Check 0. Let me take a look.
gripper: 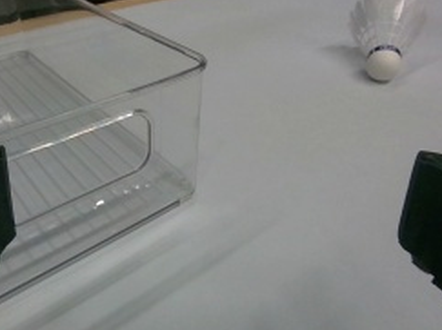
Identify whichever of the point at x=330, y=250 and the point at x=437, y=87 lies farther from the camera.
point at x=437, y=87

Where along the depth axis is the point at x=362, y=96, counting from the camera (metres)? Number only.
0.321

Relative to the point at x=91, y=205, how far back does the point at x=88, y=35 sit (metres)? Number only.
0.042

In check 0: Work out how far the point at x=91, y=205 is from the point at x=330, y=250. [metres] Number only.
0.121

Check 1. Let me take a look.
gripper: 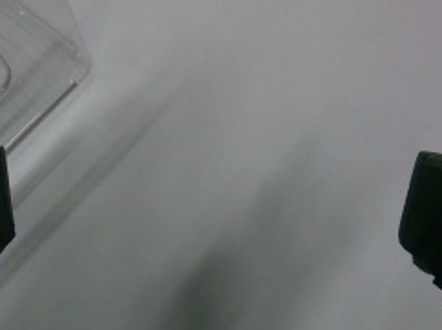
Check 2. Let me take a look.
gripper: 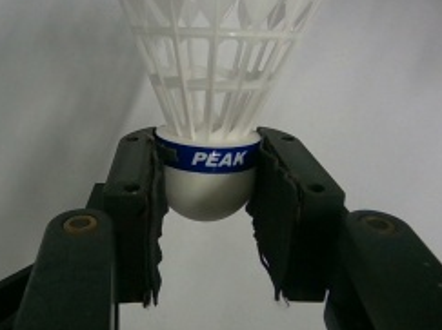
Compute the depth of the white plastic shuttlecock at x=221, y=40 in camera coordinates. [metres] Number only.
0.067

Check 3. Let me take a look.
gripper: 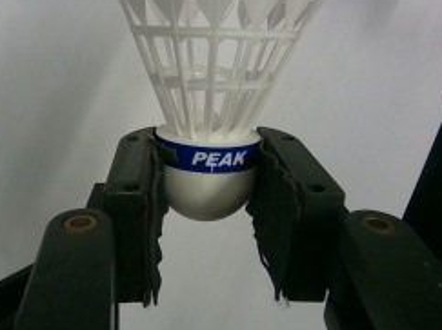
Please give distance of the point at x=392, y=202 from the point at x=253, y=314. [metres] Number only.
0.118

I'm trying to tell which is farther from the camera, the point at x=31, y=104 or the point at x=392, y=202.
point at x=392, y=202

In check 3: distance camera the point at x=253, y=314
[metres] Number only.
0.258

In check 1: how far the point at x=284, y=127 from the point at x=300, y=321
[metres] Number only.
0.079

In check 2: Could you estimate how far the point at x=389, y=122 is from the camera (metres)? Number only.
0.195

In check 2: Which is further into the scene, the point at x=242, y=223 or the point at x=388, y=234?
point at x=242, y=223

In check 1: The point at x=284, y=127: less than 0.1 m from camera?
No

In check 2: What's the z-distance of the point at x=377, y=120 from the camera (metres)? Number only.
0.193

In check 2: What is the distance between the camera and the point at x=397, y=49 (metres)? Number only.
0.193

